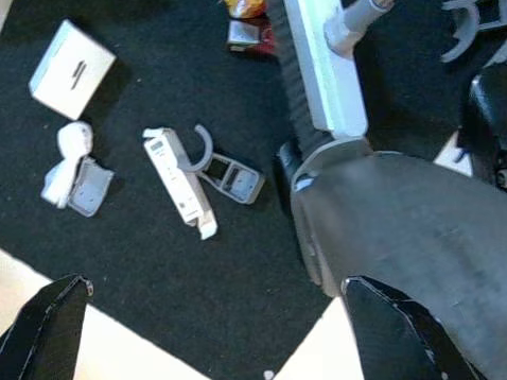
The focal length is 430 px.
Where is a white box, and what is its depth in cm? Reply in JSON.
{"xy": [72, 69], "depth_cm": 54.9}
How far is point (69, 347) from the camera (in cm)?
9.7
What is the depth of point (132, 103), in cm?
60.3
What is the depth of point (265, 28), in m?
0.544
